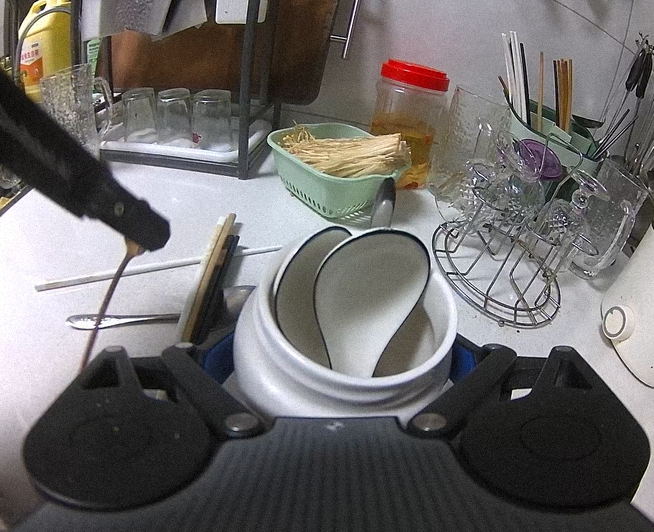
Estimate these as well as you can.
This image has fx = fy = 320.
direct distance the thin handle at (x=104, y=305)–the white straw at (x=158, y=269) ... 0.063 m
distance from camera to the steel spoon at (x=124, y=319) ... 0.214 m
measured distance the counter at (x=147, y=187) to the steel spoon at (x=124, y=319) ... 0.202 m
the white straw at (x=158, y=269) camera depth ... 0.258 m
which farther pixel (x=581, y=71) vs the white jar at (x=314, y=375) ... Pixel (x=581, y=71)
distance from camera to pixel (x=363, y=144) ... 0.319 m
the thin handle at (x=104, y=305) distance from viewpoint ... 0.211 m
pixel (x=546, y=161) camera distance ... 0.256 m
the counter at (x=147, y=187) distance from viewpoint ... 0.346 m
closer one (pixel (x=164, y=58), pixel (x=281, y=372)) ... Pixel (x=281, y=372)
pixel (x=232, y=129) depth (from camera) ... 0.411 m
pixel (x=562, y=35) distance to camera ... 0.289 m
